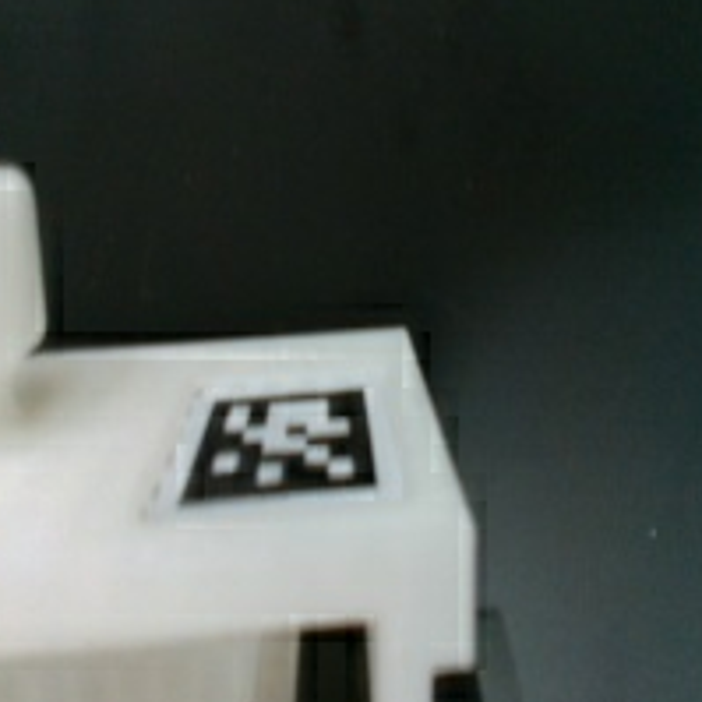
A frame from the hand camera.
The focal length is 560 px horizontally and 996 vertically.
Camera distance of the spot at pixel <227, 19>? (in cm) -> The distance from the camera to the spot at pixel <227, 19> is 9.1 centimeters.
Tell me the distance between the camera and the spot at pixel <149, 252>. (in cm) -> The camera's distance to the spot at pixel <149, 252> comes out to 9.5 centimeters.
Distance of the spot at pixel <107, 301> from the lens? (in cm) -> In this image, the depth of the spot at pixel <107, 301> is roughly 9.5 centimeters.
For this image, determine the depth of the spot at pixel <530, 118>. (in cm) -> Looking through the camera, the spot at pixel <530, 118> is about 9.8 centimeters away.
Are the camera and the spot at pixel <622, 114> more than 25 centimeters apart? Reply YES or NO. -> NO
